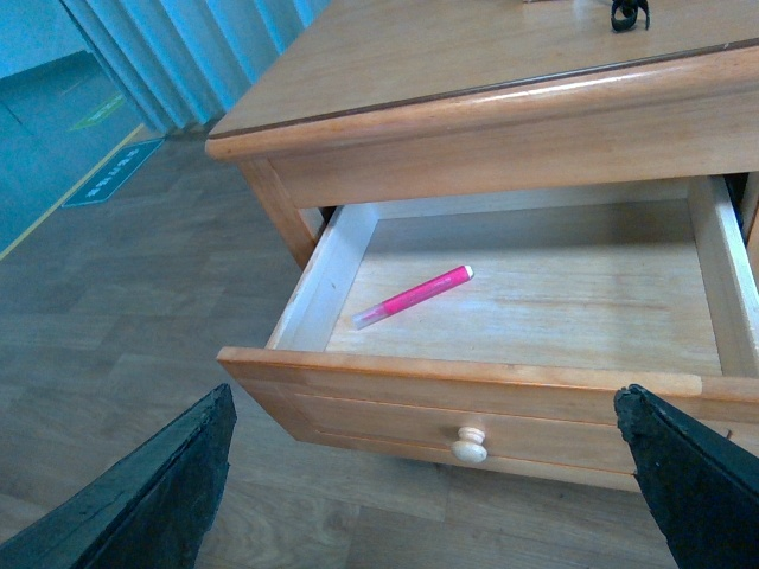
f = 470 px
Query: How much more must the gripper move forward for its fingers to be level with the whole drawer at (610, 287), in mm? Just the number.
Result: 294
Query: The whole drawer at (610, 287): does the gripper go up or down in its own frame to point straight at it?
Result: down
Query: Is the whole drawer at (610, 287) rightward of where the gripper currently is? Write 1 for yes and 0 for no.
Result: 1
